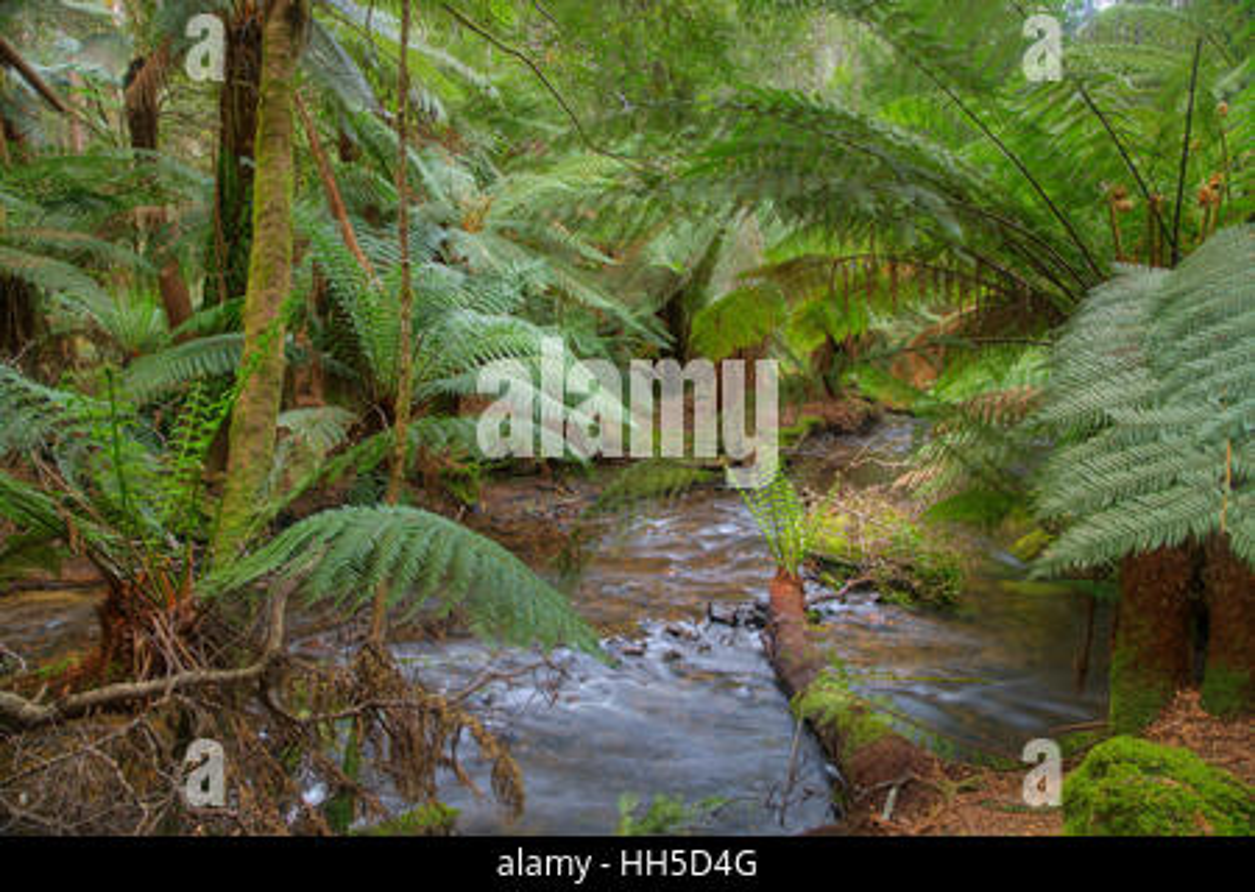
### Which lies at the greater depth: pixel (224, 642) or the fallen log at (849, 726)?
fallen log at (849, 726)

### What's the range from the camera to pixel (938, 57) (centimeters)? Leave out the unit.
489.6

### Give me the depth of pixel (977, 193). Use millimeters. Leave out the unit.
4807

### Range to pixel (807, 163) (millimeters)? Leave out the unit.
4749

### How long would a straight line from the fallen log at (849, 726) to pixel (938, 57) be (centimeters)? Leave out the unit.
366.9

